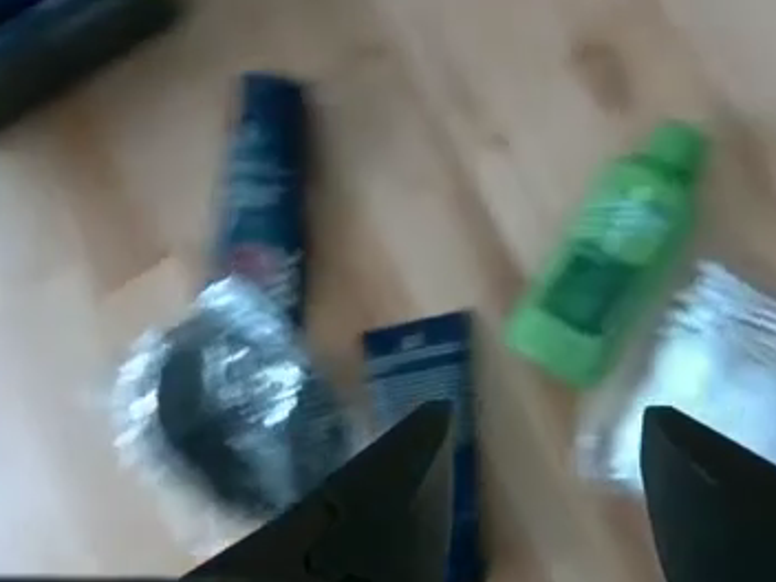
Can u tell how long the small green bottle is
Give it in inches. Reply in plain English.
4.0 inches end to end.
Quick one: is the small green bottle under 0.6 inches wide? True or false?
false
